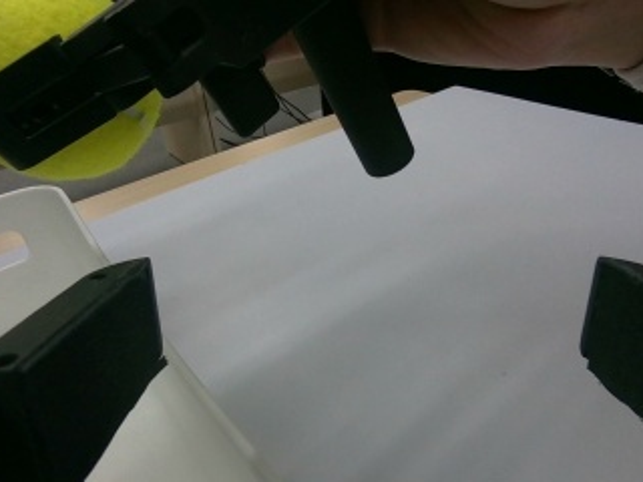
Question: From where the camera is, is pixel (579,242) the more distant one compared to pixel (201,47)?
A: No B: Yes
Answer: B: Yes

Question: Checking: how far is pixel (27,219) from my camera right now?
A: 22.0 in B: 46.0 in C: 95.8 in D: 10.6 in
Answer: D: 10.6 in

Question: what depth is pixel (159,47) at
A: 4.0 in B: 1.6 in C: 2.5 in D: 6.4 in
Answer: A: 4.0 in

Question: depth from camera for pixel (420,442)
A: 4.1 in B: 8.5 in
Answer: B: 8.5 in

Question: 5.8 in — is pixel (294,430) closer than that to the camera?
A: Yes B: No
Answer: B: No

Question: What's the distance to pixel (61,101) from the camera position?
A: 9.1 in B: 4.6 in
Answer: B: 4.6 in

